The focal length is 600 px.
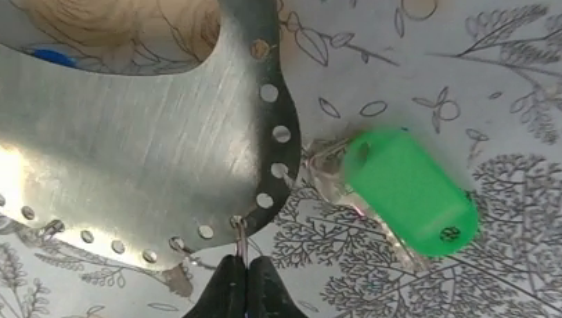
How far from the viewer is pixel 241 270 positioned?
0.426 ft

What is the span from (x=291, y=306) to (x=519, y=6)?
0.096m

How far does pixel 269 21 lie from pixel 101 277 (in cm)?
11.1

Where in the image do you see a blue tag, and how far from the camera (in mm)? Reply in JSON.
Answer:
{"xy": [56, 55], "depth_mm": 172}

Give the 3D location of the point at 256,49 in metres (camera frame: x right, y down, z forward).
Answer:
(-0.007, -0.029, 0.162)

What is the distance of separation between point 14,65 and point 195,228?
0.073 m

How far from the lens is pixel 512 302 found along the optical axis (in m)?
0.192

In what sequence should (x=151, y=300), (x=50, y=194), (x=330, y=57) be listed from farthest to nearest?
(x=151, y=300) > (x=50, y=194) > (x=330, y=57)

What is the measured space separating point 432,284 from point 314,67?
0.266 ft

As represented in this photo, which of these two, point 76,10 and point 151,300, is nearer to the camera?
point 76,10

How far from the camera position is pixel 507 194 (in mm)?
175

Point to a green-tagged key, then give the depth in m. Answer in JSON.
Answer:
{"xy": [410, 192], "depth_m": 0.172}

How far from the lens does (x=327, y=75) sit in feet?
0.543

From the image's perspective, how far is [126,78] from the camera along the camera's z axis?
0.558 ft

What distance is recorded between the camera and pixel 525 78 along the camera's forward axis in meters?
0.159

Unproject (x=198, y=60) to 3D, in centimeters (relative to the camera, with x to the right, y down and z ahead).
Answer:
(-2.3, -2.7, 16.8)

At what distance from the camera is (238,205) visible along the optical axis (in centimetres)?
18.3

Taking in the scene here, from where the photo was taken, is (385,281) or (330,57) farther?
(385,281)

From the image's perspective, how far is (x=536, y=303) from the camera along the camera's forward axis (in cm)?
19.1
